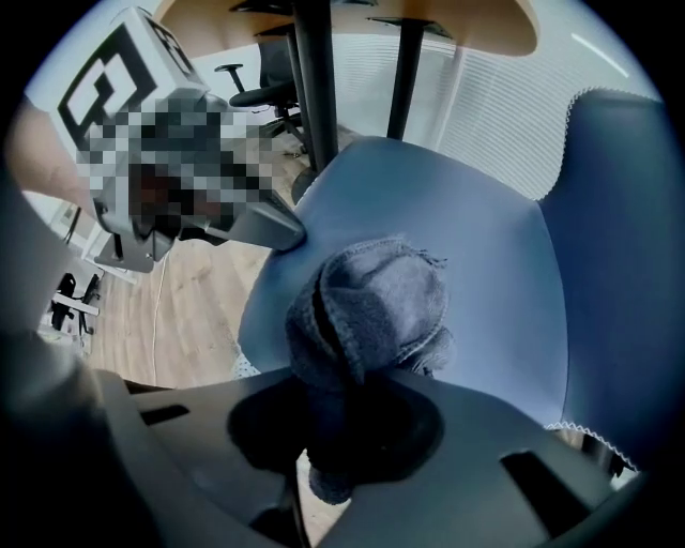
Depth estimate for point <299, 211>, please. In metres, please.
About 0.166 meters from the camera.
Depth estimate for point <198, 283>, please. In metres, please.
About 0.600 meters from the camera.
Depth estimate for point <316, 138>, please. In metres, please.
About 0.368 meters from the camera.
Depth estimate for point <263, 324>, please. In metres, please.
About 0.122 meters from the camera.
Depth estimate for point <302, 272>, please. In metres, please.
About 0.138 meters from the camera.
